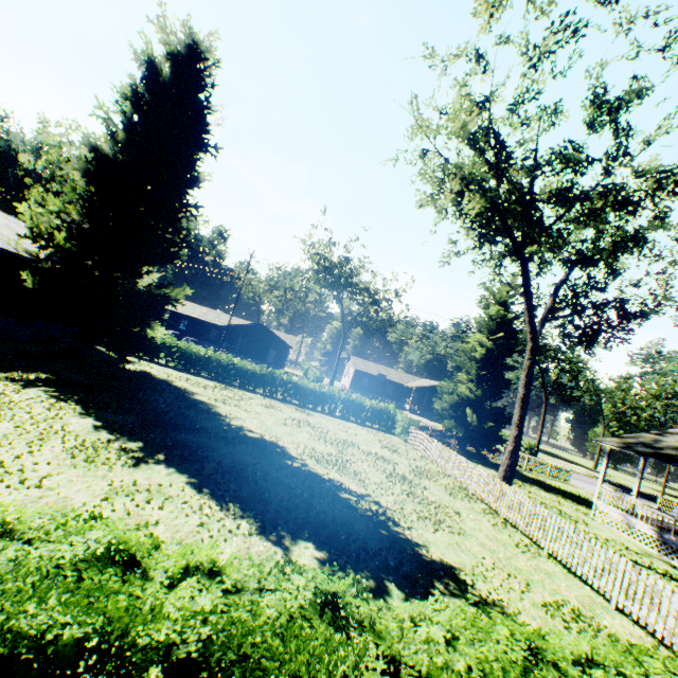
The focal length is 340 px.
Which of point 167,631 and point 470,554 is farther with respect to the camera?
point 470,554

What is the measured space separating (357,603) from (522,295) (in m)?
18.3

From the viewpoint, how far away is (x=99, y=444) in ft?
30.2

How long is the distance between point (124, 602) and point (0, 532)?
1.60 meters

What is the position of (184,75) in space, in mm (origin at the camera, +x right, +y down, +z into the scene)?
(-8362, -14281, 18391)

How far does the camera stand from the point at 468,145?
16812mm

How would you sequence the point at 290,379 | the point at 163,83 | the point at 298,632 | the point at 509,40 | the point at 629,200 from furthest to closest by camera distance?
the point at 290,379 > the point at 163,83 > the point at 509,40 > the point at 629,200 > the point at 298,632

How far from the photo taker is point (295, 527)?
8.26 metres

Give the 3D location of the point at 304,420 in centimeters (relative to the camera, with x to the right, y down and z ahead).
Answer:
(-224, 528, 2209)

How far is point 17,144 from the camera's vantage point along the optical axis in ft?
253

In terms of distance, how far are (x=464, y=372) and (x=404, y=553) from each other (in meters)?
24.6

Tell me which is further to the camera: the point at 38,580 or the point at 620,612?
the point at 620,612

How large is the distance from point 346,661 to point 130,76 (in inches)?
969

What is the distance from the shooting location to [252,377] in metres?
27.7

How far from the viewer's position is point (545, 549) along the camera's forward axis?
38.8 ft

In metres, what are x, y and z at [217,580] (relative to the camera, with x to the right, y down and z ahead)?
(-1.16, 2.31, 3.25)

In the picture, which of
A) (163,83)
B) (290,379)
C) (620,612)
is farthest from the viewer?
(290,379)

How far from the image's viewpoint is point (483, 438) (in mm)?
30062

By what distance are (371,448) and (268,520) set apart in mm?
12492

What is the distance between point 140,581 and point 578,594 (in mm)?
11712

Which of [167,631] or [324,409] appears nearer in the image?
[167,631]

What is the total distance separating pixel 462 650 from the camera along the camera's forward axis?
10.9 feet

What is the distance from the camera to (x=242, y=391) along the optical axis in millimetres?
25547
